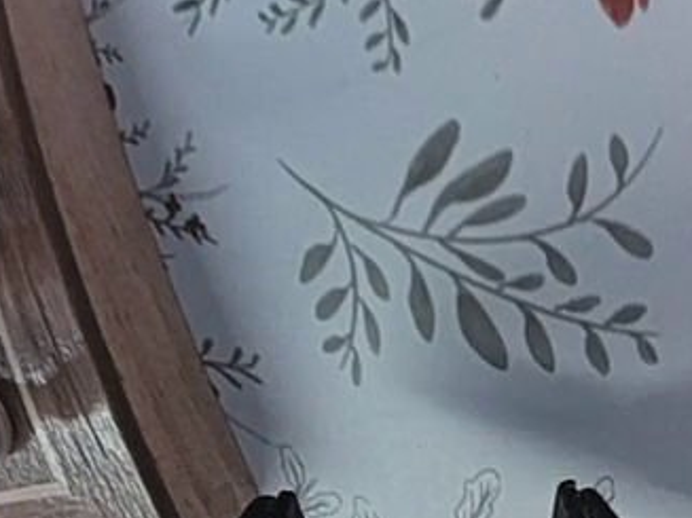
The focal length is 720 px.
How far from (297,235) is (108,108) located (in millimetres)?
50

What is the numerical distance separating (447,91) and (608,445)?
0.199 ft

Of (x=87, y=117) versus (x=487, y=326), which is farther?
(x=87, y=117)

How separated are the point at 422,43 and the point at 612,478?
75 millimetres

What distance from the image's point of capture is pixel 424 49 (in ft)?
0.355

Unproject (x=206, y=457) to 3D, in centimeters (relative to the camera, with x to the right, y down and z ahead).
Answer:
(-2.6, 3.7, 12.9)

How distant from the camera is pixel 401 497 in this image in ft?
0.408

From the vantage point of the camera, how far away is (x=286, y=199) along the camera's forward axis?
124 mm

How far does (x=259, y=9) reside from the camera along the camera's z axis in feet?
0.396

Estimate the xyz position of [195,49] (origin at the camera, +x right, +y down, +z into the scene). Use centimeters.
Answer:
(-2.8, -3.8, 12.8)

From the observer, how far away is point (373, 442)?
125 millimetres

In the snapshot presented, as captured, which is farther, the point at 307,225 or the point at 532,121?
the point at 307,225

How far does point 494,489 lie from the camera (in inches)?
4.56

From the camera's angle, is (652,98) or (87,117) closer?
(652,98)

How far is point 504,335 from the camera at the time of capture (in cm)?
11.0

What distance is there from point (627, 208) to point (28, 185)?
0.316 feet

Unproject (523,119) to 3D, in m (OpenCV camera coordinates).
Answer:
(0.026, -0.020, 0.103)

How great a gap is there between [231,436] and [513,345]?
5.9 cm

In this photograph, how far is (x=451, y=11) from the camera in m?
0.105

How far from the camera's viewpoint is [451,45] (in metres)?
0.106
